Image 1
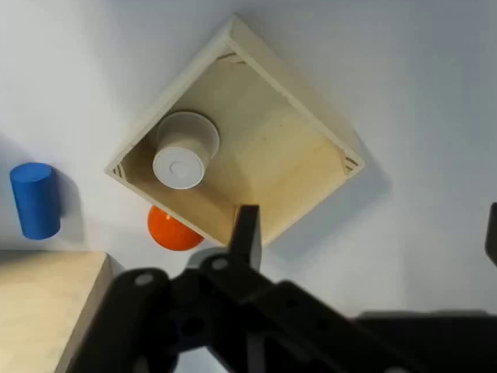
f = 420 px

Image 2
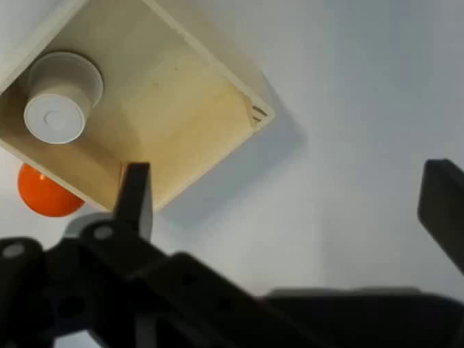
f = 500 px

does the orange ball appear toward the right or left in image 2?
left
